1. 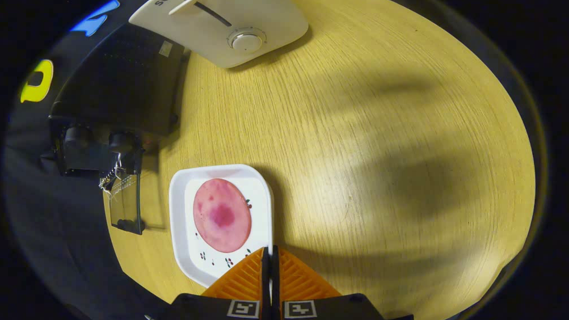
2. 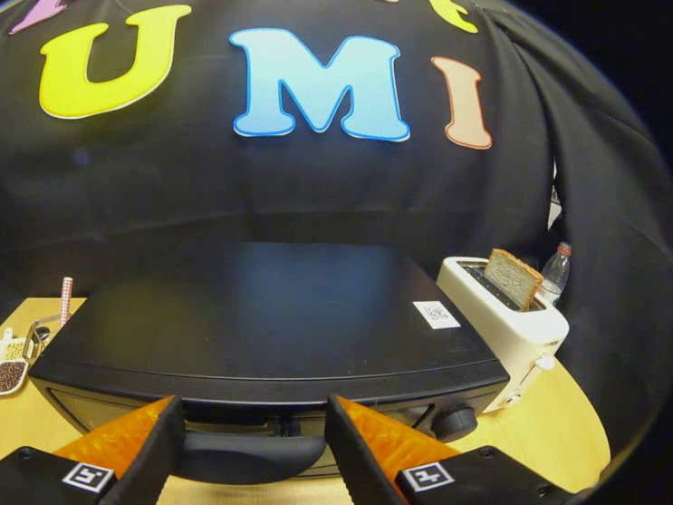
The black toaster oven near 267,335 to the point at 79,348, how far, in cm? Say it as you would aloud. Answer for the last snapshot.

thirteen centimetres

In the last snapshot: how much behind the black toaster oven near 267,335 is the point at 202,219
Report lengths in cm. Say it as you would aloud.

thirty-three centimetres

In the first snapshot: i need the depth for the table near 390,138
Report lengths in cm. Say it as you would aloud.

thirteen centimetres

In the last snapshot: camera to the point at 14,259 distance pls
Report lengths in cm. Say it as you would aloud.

thirty-two centimetres

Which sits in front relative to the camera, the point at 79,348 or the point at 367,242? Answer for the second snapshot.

the point at 79,348

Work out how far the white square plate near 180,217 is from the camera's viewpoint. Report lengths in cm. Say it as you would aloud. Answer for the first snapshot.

eighteen centimetres

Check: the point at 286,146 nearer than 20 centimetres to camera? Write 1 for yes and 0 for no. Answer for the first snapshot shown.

1

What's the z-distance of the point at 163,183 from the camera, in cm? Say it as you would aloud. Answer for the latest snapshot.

forty-four centimetres

